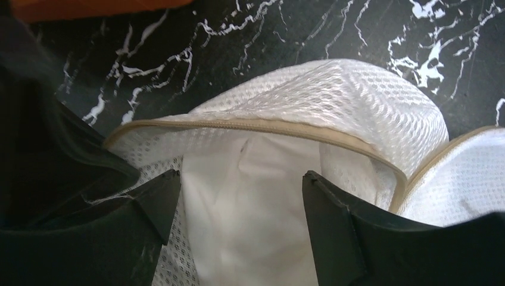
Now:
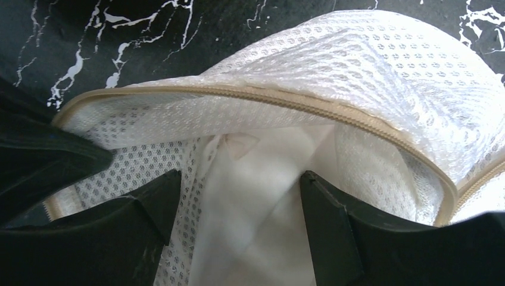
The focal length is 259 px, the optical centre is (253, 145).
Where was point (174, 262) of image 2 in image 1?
[180, 256]
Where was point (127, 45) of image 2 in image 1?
[140, 90]
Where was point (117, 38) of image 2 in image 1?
[132, 84]
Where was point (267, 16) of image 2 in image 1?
[248, 66]
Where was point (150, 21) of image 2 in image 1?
[159, 71]
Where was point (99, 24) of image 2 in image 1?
[118, 74]
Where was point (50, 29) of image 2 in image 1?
[78, 79]
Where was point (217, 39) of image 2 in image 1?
[211, 83]
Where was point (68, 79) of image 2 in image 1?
[91, 117]
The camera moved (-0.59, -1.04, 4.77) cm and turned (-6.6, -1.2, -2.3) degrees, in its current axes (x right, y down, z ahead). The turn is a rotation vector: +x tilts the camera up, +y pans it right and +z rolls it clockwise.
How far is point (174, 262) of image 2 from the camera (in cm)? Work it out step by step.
In image 1: (180, 256)
Lens distortion: small
With the camera's turn undone = (180, 256) rotated by (6.6, 1.2, 2.3) degrees = (185, 219)
Parallax in y = 219 − 262 = -43 px
Pixels from centre = 219 − 145 = 74 px
Depth = (focal length × move down − pixels from centre × move ahead) / parallax = (259 × (-1.04) − 74 × 4.77) / (-43) = (-269.36 − 352.98) / (-43) = -622.34 / (-43) = 14.5 cm
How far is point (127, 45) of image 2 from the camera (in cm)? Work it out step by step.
In image 1: (140, 90)
Lens distortion: small
With the camera's turn undone = (140, 90) rotated by (6.6, 1.2, 2.3) degrees = (146, 54)
Parallax in x = 146 − 127 = 19 px
Pixels from centre = 146 − 253 = -107 px
Depth = (focal length × move right − pixels from centre × move ahead) / parallax = (259 × (-0.59) − (-107) × 4.77) / 19 = (-152.81 − (-510.39)) / 19 = 357.58 / 19 = 18.8 cm
